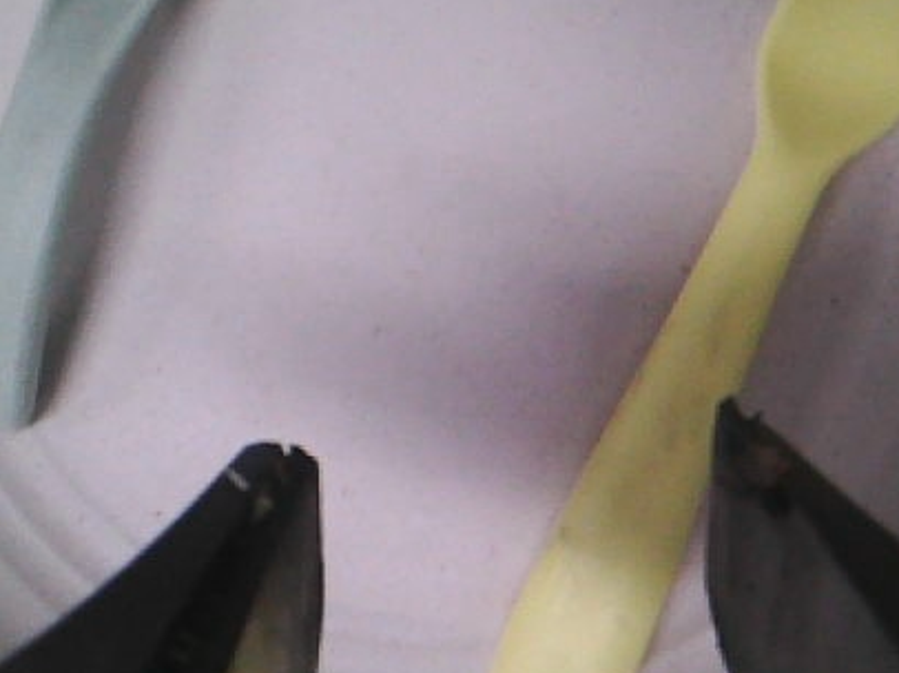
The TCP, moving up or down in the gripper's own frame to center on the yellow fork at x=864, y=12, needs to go 4 centimeters up.
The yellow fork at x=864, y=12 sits 10 centimeters from the gripper's fingertips.
